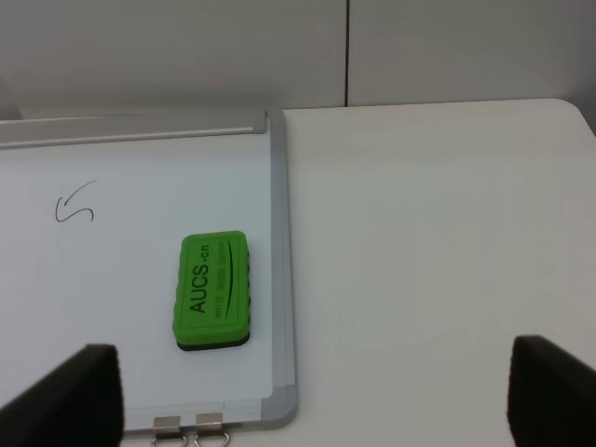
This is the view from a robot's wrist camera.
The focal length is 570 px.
is the camera less than 28 cm away from the eraser seen at (211, 290)
Return JSON.

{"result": false}

Looking at this photo, is pixel (115, 312) or pixel (453, 428) farther from where the picture was taken? Return JSON.

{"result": "pixel (115, 312)"}

So how far away from us is the whiteboard seen at (92, 297) in this picture? Use cm. Return JSON.

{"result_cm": 48.6}

Which is farther from the spot the photo was taken from, pixel (259, 159) or pixel (173, 250)? Return JSON.

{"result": "pixel (259, 159)"}

What is the range offset of pixel (260, 175) behind pixel (165, 395)? Use cm. Return JSON.

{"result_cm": 17.4}

